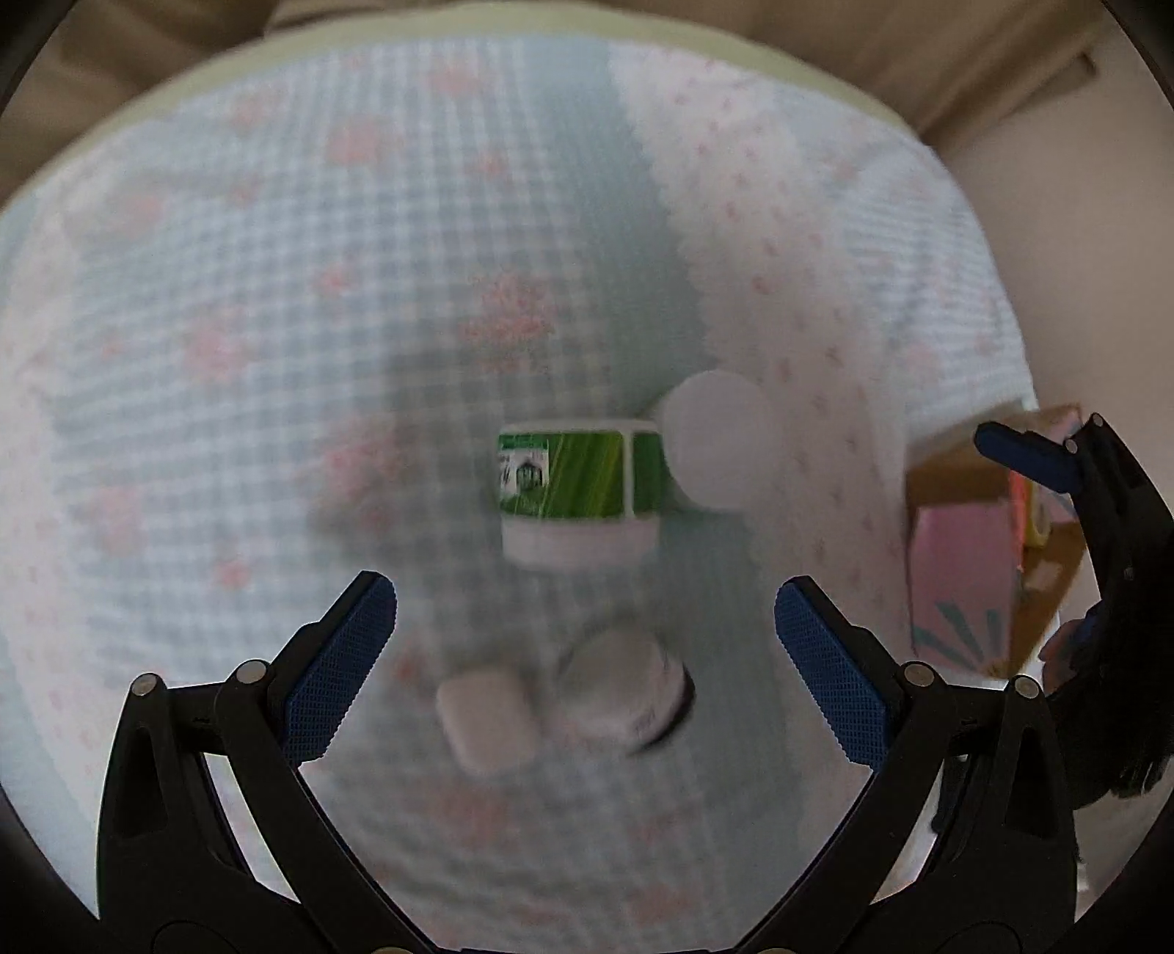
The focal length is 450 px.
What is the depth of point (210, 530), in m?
0.167
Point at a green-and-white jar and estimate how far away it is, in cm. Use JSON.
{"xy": [577, 495], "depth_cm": 16.4}
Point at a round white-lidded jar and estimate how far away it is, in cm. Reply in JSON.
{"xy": [715, 450], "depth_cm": 20.6}
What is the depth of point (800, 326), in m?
0.283
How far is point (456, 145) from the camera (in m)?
0.234
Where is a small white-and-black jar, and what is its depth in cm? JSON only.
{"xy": [624, 694], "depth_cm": 18.7}
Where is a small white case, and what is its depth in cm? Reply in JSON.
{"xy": [483, 722], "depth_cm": 19.0}
